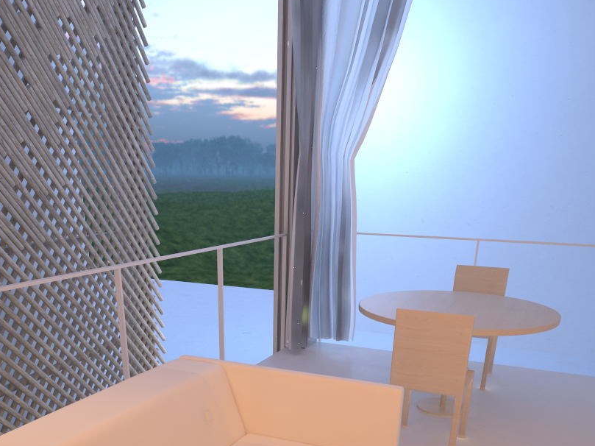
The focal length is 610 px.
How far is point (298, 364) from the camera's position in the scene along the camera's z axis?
2.47m

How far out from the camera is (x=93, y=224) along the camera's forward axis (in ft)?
14.0

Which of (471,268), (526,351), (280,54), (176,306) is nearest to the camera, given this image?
(471,268)

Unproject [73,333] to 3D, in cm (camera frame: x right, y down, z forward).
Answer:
(-147, 68, 395)

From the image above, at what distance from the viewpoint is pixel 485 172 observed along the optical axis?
8458mm

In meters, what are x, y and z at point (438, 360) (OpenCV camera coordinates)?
(0.36, 0.33, 1.54)

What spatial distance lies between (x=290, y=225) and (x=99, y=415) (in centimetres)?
183

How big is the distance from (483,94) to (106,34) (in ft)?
17.3

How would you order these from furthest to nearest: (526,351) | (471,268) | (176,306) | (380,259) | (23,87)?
1. (176,306)
2. (380,259)
3. (526,351)
4. (23,87)
5. (471,268)

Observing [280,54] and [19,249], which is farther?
[19,249]

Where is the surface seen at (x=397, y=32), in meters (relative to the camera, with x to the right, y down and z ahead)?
(0.35, -0.63, 2.55)

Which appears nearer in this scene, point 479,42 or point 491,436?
point 491,436

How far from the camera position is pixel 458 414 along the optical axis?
1.53 metres

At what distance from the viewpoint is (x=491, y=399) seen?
2099 mm

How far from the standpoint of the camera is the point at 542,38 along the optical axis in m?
8.21

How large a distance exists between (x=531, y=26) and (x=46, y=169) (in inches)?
248

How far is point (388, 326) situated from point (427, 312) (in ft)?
24.9

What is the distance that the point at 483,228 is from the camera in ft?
27.8

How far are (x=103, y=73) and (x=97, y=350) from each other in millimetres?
1811

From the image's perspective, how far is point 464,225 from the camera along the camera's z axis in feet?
28.1

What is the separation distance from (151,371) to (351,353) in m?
1.59

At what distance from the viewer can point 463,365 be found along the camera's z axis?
1517mm

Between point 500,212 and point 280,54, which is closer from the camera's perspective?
point 280,54
